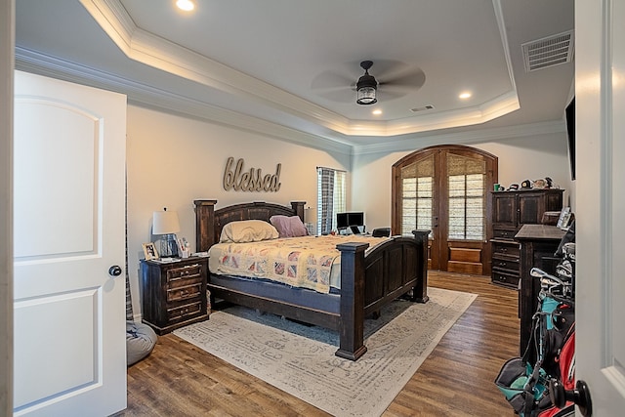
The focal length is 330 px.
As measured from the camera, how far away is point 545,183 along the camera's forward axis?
5137mm

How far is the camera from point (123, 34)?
9.10 feet

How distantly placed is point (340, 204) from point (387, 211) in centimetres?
103

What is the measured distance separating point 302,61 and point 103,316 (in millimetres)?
2958

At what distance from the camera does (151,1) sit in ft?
8.20

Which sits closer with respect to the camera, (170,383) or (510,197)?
(170,383)

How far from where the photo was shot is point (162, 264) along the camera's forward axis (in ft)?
11.3

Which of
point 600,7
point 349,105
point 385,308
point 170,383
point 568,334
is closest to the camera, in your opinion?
point 600,7

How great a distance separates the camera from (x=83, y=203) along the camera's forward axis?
198 cm

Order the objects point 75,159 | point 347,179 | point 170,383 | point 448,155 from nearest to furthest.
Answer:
1. point 75,159
2. point 170,383
3. point 448,155
4. point 347,179

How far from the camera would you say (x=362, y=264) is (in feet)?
9.95

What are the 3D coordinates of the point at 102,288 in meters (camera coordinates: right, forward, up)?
(-1.28, 2.02, -0.49)

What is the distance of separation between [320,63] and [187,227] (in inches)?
101

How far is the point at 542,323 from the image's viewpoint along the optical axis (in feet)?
5.10

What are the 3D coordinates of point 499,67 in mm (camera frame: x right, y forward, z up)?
(2106, 3730, 1583)

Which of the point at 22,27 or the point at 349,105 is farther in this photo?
the point at 349,105

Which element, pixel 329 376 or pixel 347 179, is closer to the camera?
pixel 329 376

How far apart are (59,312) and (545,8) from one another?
3.57m

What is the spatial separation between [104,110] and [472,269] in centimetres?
611

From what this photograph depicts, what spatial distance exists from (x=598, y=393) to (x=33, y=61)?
420 centimetres

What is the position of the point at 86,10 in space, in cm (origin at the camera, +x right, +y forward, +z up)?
(-153, 224, 134)

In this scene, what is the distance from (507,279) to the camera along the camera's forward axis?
208 inches

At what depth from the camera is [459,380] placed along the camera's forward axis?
2.51m
